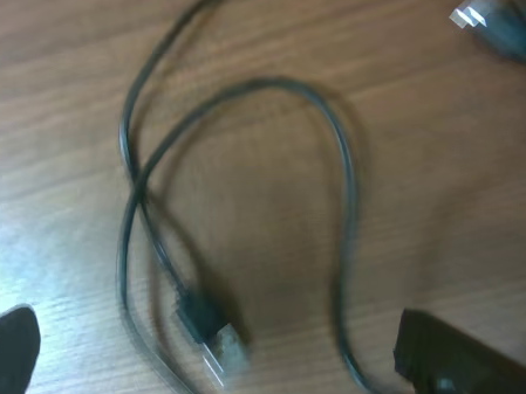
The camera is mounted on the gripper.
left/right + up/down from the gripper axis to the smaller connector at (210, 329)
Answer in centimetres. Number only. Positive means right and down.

-0.4, 2.3

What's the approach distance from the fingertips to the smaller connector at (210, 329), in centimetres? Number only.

2.3

